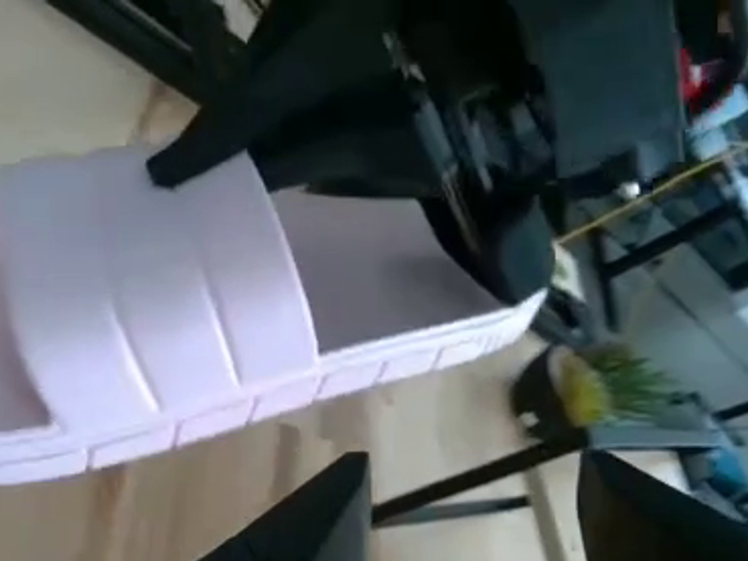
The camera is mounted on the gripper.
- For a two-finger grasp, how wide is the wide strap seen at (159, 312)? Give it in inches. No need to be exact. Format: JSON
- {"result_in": 3}
